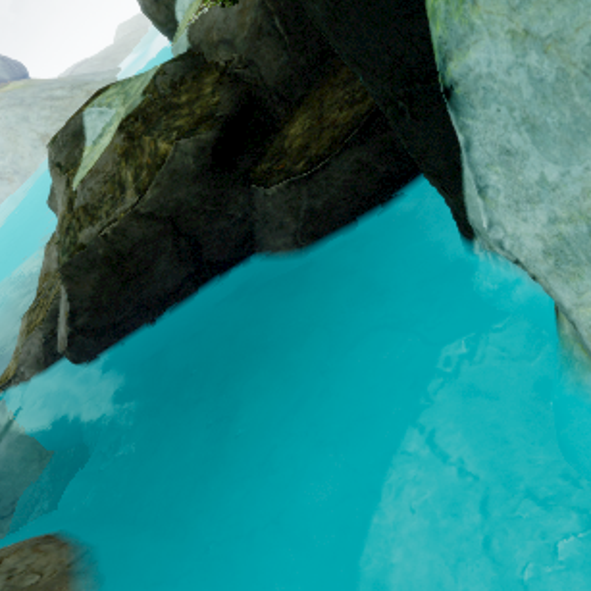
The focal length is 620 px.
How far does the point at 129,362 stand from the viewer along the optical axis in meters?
7.60

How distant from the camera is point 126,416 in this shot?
22.8 ft

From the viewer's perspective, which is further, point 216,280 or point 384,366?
point 216,280

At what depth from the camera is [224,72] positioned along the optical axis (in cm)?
683

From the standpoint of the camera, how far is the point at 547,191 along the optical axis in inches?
94.1

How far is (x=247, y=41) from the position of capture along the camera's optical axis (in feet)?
21.5

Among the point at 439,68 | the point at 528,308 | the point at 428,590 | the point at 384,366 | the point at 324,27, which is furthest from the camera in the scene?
the point at 384,366

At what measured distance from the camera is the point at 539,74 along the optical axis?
6.84 feet

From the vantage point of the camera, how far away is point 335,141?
5475 mm

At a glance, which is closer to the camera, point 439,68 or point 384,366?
point 439,68

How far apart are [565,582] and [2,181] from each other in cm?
4961

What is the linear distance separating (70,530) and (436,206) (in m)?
4.43

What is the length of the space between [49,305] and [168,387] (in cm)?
270

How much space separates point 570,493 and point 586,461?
24 centimetres

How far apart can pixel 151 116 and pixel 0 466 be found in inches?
952

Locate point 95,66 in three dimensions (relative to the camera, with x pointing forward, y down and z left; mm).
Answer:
(78502, -27887, 25197)

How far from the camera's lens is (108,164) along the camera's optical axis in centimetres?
693

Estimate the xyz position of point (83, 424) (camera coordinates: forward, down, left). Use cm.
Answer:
(864, 191, 314)

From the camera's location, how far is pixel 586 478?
3490 mm

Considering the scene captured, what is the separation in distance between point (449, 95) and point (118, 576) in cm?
384

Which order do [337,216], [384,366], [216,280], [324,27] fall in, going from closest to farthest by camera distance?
[324,27], [384,366], [337,216], [216,280]

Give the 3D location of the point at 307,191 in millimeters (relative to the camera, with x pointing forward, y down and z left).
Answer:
(5617, -877, -70)

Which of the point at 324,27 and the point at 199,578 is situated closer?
the point at 324,27
